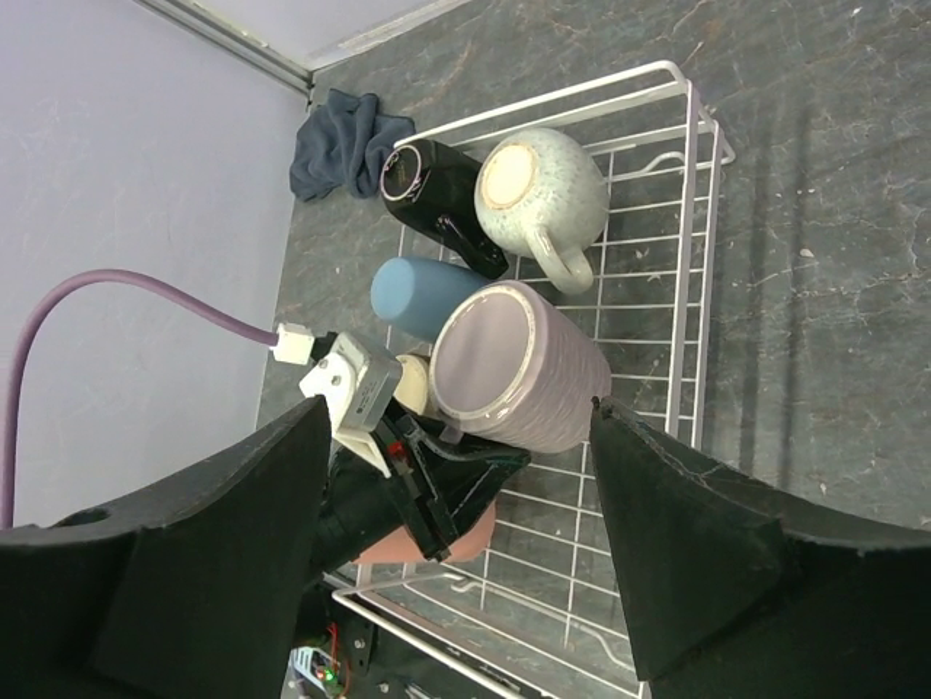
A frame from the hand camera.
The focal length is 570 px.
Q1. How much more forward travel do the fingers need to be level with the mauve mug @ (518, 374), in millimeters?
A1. 115 millimeters

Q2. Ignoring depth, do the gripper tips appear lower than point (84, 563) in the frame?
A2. No

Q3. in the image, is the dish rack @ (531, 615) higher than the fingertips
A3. No

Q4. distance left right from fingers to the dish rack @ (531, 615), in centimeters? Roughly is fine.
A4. Right by 6 centimeters

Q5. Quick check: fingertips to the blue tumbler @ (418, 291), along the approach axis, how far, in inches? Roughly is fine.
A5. 9 inches

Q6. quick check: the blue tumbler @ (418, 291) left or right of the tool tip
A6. Left

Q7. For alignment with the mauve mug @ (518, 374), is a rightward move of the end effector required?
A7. Yes

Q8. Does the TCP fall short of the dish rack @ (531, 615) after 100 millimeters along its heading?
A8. No

